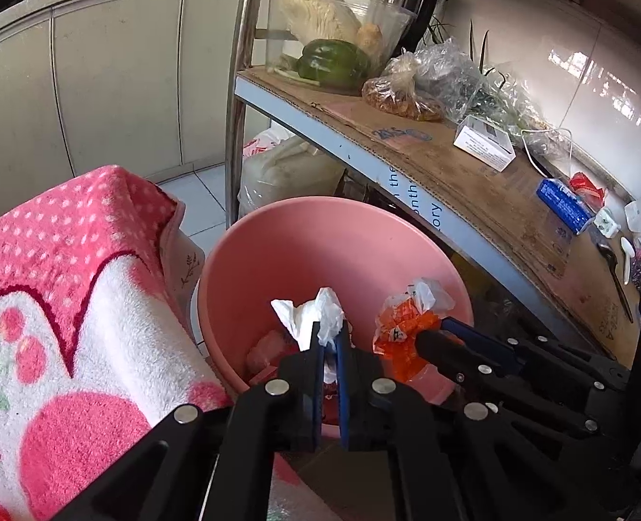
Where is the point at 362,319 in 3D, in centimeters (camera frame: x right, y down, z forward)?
(5.6, 7.9, 38.8)

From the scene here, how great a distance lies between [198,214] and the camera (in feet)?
2.923

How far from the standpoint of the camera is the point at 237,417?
66 mm

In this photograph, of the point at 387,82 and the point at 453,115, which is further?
the point at 453,115

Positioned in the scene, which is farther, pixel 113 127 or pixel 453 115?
pixel 113 127

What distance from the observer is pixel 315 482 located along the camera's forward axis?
38.4cm

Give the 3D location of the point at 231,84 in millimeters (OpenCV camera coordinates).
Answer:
(-160, -309, 437)

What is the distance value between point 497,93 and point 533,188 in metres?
0.202

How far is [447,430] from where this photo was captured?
0.066m

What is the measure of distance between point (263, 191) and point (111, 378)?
0.416 metres

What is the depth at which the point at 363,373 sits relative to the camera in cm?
9.0

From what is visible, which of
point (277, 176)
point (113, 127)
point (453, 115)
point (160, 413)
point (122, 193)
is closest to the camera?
point (160, 413)

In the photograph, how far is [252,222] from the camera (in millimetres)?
257

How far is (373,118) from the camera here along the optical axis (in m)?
0.319

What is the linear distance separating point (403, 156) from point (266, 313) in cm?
23.7

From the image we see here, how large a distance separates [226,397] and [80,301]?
110mm

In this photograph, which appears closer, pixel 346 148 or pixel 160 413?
pixel 160 413

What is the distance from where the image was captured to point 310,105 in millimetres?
323

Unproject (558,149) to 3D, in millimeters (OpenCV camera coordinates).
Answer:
(421, -196, 370)

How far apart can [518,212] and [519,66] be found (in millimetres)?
416

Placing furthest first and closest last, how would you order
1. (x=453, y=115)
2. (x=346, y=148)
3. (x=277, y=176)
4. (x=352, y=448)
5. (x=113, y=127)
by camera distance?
1. (x=113, y=127)
2. (x=277, y=176)
3. (x=453, y=115)
4. (x=346, y=148)
5. (x=352, y=448)

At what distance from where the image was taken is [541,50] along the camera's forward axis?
0.328 metres

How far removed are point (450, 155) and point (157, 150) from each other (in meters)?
0.926
